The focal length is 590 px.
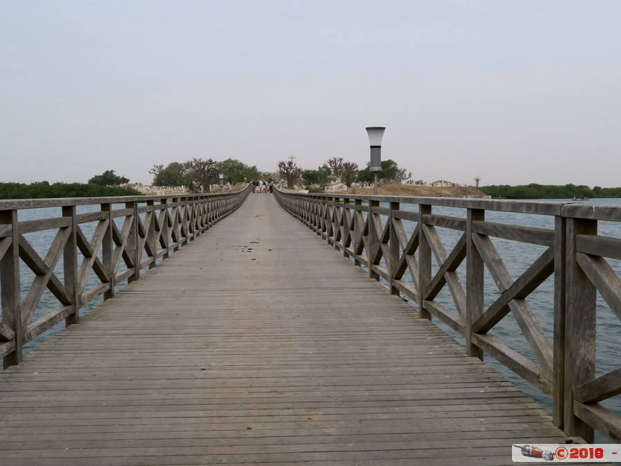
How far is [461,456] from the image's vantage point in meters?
2.64

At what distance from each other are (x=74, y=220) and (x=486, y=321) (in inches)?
140

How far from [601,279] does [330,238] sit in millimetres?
10029

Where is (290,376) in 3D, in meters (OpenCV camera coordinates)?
(-0.13, 0.92, 3.75)

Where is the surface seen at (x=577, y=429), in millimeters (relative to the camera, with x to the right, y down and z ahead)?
(1286, 949, 2826)

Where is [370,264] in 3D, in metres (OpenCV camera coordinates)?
(0.79, 0.40, 7.62)

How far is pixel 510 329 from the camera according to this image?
9498mm

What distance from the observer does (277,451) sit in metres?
2.69

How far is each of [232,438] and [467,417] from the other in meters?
1.23

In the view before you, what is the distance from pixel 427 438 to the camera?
283 centimetres

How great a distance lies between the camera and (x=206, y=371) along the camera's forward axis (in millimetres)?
3852

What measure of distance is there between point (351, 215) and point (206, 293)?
389cm

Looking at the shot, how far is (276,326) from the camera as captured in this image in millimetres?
5132

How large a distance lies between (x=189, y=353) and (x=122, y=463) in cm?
173

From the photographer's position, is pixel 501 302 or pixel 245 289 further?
pixel 245 289

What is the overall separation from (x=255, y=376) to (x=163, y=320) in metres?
1.92

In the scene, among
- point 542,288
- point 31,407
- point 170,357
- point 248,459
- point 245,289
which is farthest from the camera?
point 542,288

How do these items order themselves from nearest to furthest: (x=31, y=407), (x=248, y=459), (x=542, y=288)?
(x=248, y=459), (x=31, y=407), (x=542, y=288)

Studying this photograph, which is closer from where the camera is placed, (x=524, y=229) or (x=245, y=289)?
(x=524, y=229)

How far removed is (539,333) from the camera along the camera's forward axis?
3.18m

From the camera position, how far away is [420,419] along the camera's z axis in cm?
306

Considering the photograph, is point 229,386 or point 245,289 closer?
point 229,386

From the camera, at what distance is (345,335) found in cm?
481
